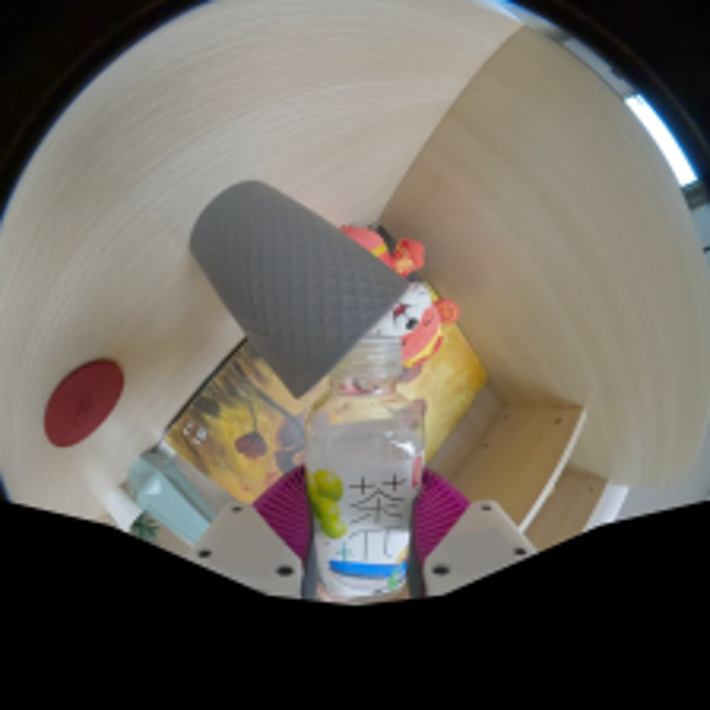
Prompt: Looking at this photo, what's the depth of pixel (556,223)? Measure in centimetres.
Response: 21.8 centimetres.

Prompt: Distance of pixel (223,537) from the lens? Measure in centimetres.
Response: 7.3 centimetres.

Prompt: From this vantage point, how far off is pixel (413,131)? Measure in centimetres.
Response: 21.1 centimetres.

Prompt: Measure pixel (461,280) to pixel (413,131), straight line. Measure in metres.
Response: 0.263 metres.

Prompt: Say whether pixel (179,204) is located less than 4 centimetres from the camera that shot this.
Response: No.

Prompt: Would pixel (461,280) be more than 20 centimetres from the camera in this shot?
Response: Yes.

